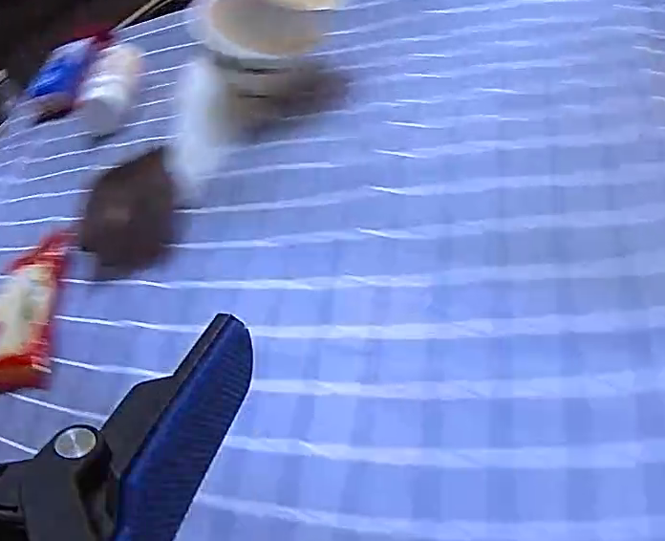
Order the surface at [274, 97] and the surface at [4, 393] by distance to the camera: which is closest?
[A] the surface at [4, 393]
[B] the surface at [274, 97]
A
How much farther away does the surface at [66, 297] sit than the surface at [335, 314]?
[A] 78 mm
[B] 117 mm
A
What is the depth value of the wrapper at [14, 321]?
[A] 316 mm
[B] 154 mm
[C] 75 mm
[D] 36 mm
A
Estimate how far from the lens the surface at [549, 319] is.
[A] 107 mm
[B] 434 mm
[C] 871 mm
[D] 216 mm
D
